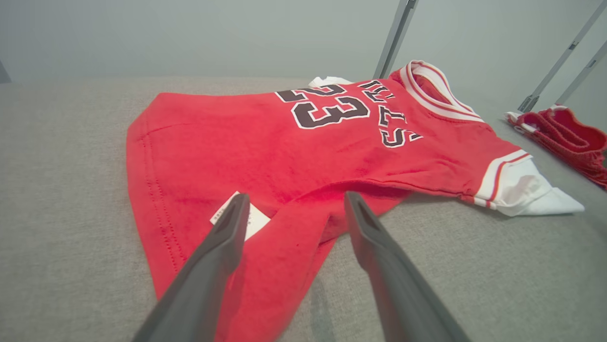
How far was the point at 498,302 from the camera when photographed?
16.6 centimetres

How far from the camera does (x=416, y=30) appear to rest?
0.727 metres

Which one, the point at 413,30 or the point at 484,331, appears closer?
the point at 484,331

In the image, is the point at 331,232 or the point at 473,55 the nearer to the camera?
the point at 331,232

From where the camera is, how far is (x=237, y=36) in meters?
0.581

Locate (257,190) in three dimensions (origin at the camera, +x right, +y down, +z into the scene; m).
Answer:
(-0.033, 0.014, 0.173)

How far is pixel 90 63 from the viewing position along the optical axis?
0.515 m

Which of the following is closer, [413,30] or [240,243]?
[240,243]

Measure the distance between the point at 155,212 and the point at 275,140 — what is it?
104mm

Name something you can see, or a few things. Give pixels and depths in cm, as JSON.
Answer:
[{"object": "red jersey", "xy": [223, 143], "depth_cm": 19.2}, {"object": "red shorts", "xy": [569, 137], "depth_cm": 32.9}]

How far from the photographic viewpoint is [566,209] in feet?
0.797

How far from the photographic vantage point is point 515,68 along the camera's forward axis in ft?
3.173

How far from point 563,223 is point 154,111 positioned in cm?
39.9

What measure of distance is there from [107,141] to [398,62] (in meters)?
0.831

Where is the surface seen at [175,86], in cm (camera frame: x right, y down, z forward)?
(-16.6, -10.9, 30.6)

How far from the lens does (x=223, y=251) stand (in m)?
0.074

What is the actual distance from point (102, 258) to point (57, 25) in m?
0.610

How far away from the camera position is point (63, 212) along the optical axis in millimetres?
146
